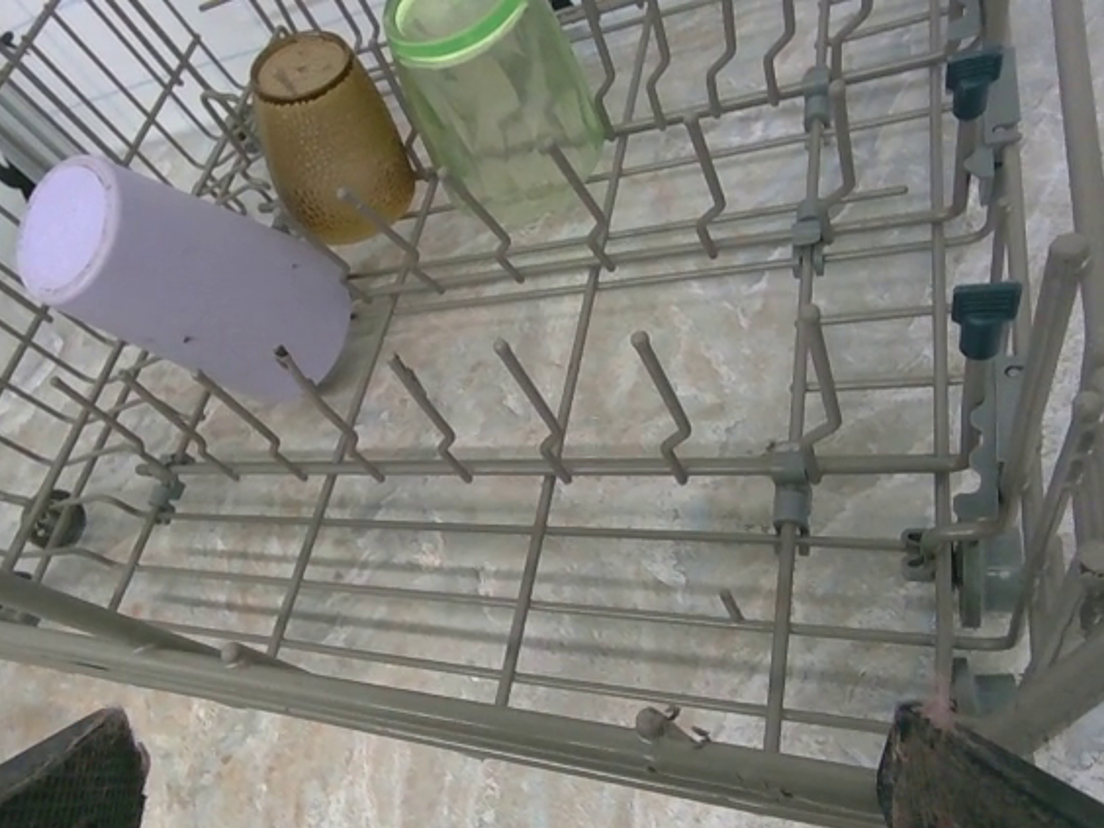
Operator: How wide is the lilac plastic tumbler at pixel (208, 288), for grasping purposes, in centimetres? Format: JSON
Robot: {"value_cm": 6.7}
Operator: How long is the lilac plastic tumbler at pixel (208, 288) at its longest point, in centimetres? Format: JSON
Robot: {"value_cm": 14.4}
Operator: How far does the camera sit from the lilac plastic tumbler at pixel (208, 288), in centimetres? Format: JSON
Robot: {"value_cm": 32.0}
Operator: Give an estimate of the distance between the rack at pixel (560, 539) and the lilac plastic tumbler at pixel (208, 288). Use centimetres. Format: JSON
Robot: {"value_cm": 18.1}
